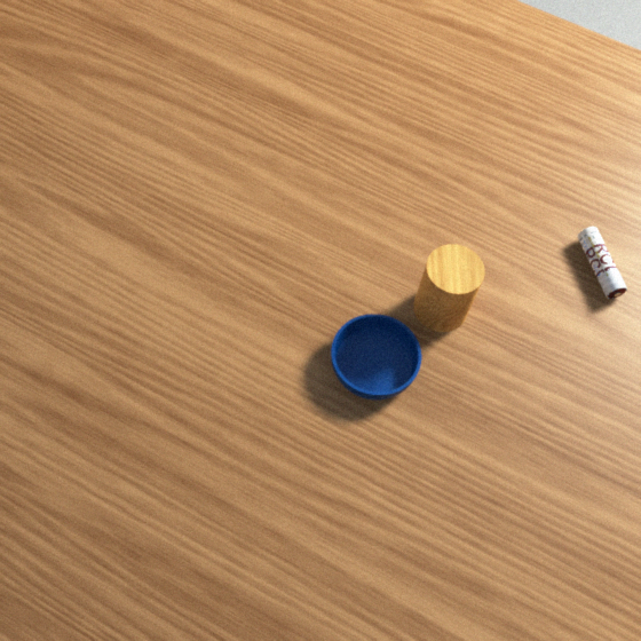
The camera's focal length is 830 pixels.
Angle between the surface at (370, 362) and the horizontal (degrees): 0
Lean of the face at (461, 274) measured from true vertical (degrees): 90
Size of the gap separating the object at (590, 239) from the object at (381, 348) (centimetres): 17.7
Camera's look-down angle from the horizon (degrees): 61
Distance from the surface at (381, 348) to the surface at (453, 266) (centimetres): 9.0
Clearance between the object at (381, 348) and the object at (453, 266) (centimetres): 2.0
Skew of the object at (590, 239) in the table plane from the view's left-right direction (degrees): 75
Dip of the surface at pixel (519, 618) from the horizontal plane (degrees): 0
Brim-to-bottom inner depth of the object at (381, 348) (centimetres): 1.5
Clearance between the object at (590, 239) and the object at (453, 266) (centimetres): 12.0
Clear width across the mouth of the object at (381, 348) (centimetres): 6.7
